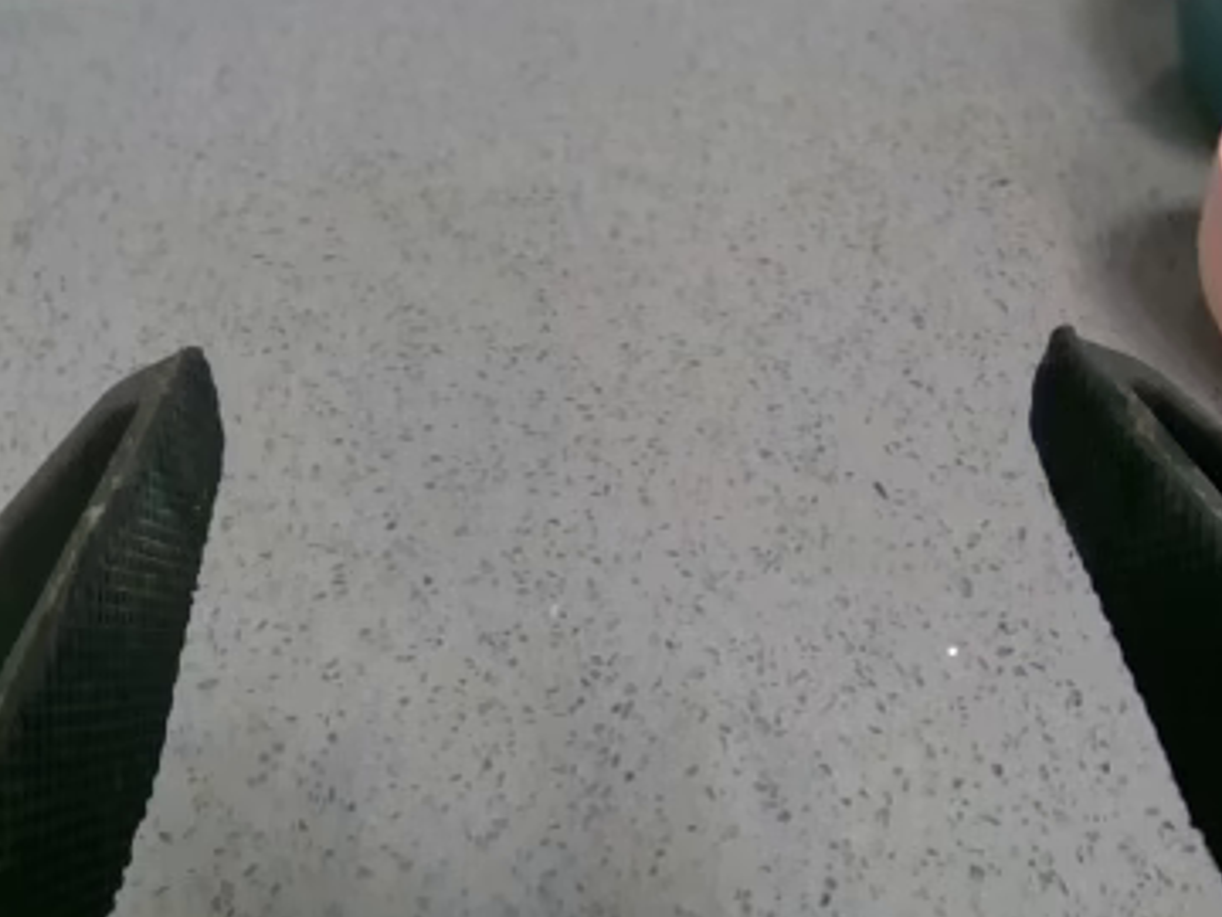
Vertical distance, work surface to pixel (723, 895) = 0.0 centimeters
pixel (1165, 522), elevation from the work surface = 18.7 centimeters
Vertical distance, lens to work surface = 26.1 centimeters
